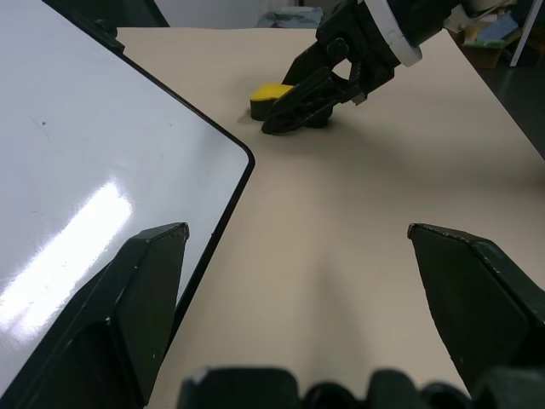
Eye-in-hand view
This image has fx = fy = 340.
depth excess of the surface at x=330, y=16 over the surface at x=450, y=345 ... 158 mm
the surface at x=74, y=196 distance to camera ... 131 mm
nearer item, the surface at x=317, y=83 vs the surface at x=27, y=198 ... the surface at x=27, y=198
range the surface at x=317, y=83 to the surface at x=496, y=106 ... 222 mm
